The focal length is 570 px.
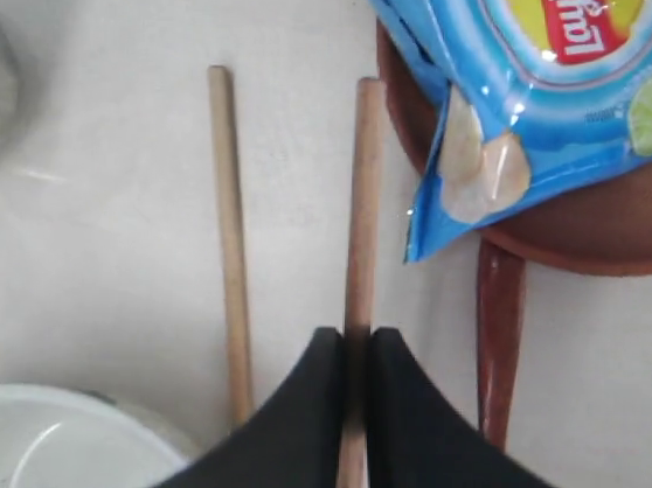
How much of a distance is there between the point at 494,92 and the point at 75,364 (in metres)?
0.174

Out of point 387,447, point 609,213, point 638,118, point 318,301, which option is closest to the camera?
point 387,447

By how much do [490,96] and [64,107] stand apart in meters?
0.148

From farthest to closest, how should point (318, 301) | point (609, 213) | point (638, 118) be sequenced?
point (318, 301)
point (609, 213)
point (638, 118)

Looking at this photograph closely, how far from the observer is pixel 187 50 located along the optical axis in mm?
200

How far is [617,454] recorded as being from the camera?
201 millimetres

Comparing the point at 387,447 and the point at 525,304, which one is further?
the point at 525,304

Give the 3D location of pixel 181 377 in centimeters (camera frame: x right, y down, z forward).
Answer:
(-5.2, 4.9, 21.4)

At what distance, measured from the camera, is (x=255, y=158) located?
0.203 m

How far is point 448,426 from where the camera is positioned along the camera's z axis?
8.1 cm

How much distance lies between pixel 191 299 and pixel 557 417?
0.136 meters

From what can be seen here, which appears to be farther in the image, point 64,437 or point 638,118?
point 64,437

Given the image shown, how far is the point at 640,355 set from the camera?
196mm

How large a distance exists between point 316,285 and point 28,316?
10.7cm

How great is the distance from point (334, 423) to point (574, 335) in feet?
0.472

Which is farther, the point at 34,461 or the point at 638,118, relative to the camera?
the point at 34,461

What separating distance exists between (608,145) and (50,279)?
19.0 centimetres

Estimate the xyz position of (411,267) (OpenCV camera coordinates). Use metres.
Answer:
(0.030, 0.008, 0.201)

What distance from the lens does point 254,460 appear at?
70 millimetres

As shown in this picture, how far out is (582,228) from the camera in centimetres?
18.2

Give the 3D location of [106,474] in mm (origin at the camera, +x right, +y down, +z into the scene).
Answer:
(-79, 83, 214)

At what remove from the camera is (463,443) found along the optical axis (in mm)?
77

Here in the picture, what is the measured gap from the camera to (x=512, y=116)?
146 millimetres
